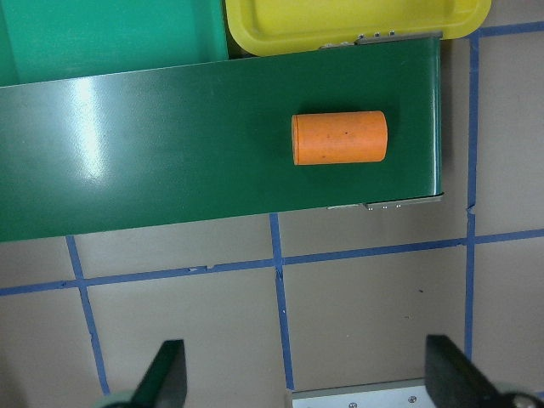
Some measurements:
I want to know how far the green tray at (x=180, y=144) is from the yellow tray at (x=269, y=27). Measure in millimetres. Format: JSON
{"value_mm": 160}

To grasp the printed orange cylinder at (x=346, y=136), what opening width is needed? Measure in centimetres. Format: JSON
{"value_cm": 4.4}

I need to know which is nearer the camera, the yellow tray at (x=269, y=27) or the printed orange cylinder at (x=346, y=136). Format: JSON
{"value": "printed orange cylinder"}

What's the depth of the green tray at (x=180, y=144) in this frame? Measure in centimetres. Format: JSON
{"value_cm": 38.0}

